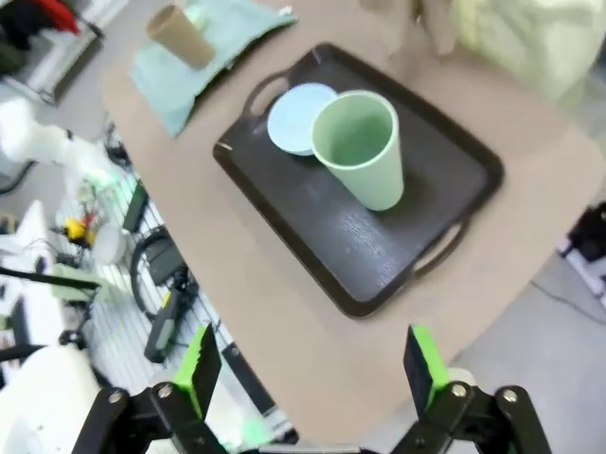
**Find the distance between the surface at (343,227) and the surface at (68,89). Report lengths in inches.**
152.9 in

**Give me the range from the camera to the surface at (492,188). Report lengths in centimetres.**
38.8 cm

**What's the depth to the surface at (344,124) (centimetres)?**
36.8 cm

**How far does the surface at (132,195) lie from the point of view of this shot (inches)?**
34.2 in

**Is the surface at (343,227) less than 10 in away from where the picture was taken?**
Nope

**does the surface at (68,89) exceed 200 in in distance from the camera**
Nope

